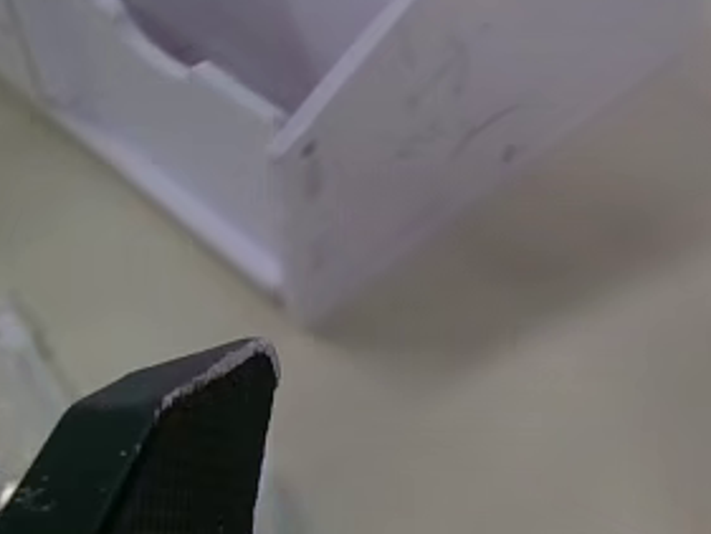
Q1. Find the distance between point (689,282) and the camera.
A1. 11.4 in.

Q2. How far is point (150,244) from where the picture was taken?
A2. 12.2 in.

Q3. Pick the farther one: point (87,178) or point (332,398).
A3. Point (87,178).

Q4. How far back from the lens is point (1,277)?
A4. 12.0 in.

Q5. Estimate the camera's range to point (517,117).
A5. 11.8 in.

